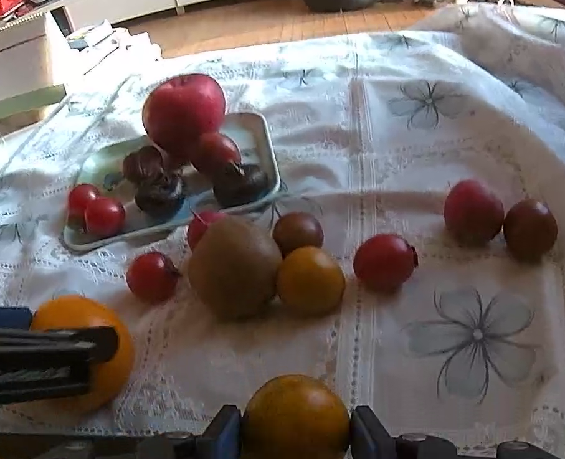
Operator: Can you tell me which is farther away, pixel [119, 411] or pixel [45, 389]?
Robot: Pixel [119, 411]
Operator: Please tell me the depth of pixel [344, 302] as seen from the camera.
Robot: 10.2 inches
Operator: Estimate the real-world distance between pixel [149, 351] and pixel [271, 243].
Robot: 3.9 inches
